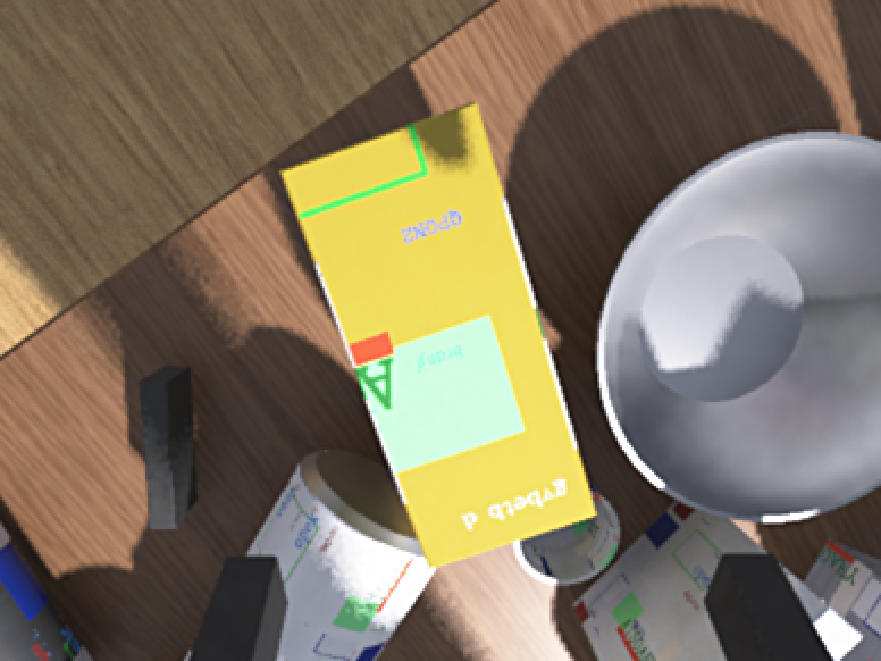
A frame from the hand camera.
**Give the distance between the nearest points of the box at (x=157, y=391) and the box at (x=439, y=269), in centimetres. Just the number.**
7.6

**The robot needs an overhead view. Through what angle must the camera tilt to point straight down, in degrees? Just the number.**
9

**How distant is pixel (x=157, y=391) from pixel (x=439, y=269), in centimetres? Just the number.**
12.9

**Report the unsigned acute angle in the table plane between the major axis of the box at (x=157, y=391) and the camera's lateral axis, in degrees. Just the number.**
87

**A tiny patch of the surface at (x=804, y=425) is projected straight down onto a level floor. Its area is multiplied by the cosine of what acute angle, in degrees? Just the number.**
52

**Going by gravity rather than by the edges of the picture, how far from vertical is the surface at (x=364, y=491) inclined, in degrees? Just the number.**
0

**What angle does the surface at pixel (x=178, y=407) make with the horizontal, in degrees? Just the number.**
89

